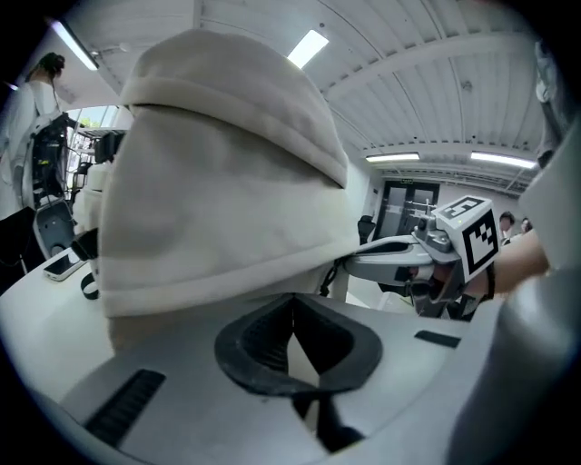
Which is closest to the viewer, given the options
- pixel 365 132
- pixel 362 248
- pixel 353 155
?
pixel 362 248

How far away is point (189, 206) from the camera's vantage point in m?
0.078

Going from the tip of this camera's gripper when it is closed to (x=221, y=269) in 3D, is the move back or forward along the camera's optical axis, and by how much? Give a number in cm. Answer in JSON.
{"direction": "back", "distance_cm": 2.1}

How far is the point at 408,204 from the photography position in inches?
134.92

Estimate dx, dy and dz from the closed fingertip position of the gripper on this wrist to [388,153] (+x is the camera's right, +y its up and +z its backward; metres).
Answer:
(2.010, 1.589, -2.174)

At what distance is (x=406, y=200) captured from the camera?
136.99 inches

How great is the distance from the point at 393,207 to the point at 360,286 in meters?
3.391

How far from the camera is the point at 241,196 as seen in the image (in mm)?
98

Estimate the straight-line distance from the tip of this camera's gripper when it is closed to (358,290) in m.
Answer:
2.090

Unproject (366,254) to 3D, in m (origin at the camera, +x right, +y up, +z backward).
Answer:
(0.098, -0.036, -0.163)

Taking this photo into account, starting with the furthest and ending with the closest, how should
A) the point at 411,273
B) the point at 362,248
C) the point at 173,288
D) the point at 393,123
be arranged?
the point at 393,123
the point at 362,248
the point at 411,273
the point at 173,288

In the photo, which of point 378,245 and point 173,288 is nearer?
point 173,288

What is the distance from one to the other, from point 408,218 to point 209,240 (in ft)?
16.193

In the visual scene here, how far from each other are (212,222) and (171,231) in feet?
0.095

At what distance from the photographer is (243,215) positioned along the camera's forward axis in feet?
0.324

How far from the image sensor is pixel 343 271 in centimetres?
17.8

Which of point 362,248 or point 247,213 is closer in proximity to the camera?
point 247,213

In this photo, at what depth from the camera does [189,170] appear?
7.6 centimetres

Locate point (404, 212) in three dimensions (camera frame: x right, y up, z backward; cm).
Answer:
(352.4, 45.4, -351.8)

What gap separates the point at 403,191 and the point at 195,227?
516.8 centimetres

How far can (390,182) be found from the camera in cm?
391.5

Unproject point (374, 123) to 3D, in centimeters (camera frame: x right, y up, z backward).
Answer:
(157.8, 198.3, -196.5)

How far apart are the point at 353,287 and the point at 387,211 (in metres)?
3.482

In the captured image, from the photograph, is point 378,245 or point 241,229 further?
point 378,245

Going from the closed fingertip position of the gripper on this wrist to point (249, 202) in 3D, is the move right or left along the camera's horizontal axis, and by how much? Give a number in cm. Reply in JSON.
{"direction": "left", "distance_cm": 4.0}

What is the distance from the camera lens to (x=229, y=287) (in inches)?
3.42

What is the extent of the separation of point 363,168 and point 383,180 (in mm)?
1345
